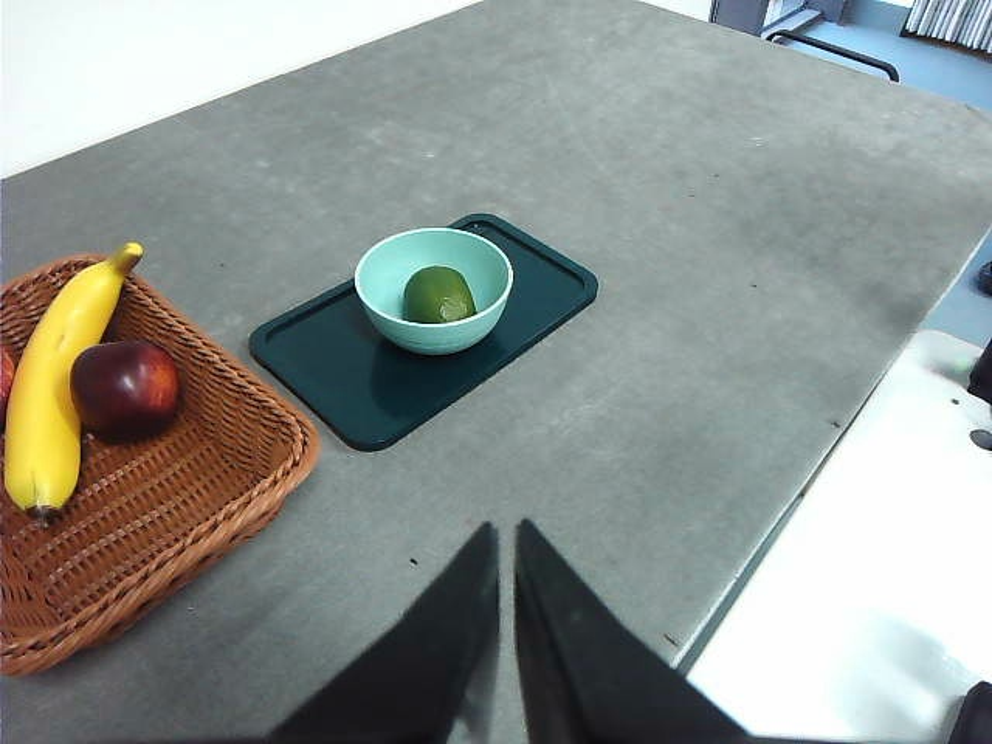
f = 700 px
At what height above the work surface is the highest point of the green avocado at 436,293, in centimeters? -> 5.4 centimeters
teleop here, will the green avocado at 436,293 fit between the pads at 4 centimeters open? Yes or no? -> no
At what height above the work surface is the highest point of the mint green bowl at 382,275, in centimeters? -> 5.6 centimeters
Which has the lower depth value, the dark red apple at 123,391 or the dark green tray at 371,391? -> the dark red apple
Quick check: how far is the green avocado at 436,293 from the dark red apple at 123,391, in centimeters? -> 22.0 centimeters
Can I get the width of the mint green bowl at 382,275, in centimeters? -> 11.6 centimeters
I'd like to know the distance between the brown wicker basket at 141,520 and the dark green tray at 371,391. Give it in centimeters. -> 17.1 centimeters
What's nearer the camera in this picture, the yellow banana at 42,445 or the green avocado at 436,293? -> the yellow banana
